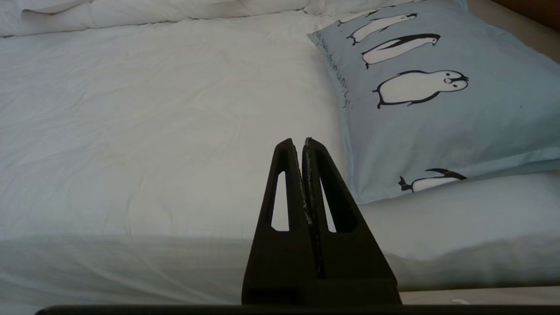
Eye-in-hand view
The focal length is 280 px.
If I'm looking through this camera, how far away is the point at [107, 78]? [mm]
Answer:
~786 millimetres.
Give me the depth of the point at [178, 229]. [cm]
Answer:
~42.5 centimetres.
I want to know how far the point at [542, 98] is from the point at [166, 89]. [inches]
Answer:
~28.5 inches.
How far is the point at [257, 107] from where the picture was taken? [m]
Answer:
~0.620 metres.
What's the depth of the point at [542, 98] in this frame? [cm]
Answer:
~33.6 centimetres.
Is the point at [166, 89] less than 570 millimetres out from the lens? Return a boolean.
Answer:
False
